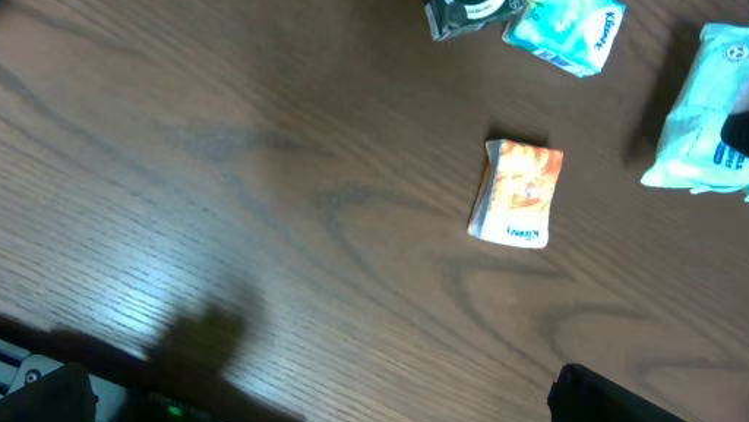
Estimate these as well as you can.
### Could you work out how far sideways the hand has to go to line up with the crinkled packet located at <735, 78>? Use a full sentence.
For the fingers to line up with the crinkled packet located at <735, 78>, the hand should shift 297 mm right.

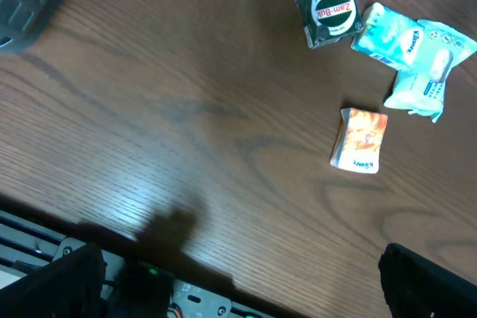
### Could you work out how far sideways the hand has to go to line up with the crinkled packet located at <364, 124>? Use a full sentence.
For the fingers to line up with the crinkled packet located at <364, 124>, the hand should shift 147 mm right.

